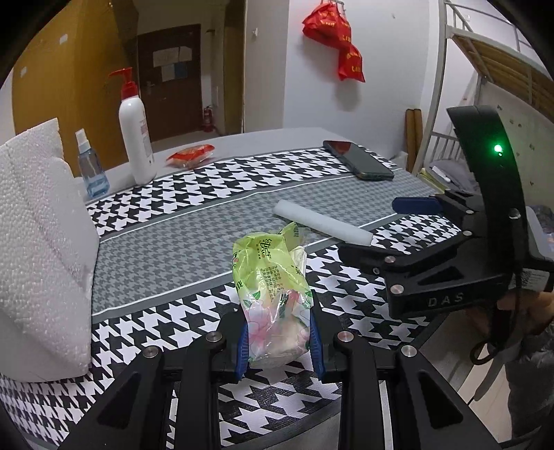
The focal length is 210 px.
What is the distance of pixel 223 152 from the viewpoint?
0.375m

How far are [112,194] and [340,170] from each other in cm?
39.6

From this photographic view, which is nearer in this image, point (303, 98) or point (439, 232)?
point (439, 232)

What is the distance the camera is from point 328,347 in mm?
76

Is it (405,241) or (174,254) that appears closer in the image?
(174,254)

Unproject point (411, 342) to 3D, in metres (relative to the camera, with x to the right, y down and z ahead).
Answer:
(0.103, 0.079, 0.128)

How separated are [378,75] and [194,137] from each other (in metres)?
2.756

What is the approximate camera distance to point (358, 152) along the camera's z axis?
0.382m

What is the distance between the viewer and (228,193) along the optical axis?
268 millimetres

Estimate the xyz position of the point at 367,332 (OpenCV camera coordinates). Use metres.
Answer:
(0.066, 0.068, 0.138)

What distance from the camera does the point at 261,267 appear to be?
0.108 meters

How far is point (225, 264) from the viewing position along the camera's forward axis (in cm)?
18.2

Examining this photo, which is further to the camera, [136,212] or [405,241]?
[136,212]

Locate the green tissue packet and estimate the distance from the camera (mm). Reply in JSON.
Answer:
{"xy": [273, 287], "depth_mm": 103}

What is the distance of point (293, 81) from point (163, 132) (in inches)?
116.26

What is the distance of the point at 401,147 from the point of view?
6.045 feet

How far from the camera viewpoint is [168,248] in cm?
19.3

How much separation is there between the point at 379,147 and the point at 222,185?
1.934 m
